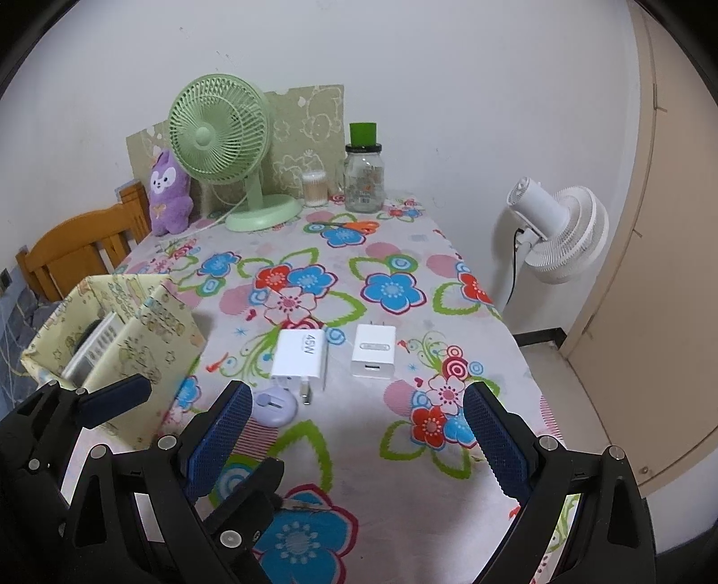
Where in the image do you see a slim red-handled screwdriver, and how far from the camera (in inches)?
There isn't a slim red-handled screwdriver in this view.
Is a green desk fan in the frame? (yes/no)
Yes.
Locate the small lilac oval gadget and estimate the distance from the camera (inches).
(276, 407), 8.5 inches
